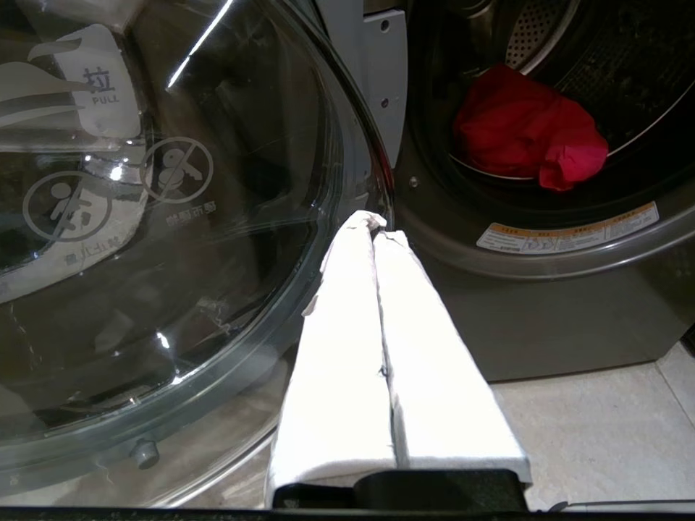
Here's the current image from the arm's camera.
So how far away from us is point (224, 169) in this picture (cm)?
approx. 34.9 cm

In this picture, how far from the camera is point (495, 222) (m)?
approx. 0.608 m

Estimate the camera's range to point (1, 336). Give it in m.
approx. 0.306 m

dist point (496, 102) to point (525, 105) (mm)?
approx. 42 mm

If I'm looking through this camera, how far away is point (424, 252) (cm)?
approx. 58.5 cm

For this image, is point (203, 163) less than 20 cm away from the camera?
no

